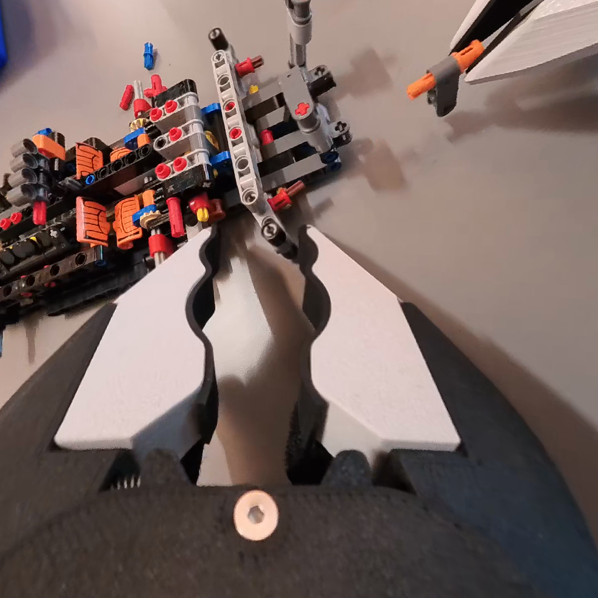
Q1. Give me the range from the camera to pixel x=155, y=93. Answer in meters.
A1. Pixel x=155, y=93 sits about 0.166 m away.

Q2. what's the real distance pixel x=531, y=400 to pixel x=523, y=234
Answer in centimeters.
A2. I'd say 5.6 cm.

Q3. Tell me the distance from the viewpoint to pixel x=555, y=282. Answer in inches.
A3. 5.2 in, roughly.

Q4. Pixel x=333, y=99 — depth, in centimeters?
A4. I'd estimate 16.4 cm.

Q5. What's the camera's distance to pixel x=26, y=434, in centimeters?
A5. Somewhere near 6.0 cm.

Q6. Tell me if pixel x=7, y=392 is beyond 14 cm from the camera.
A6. Yes.

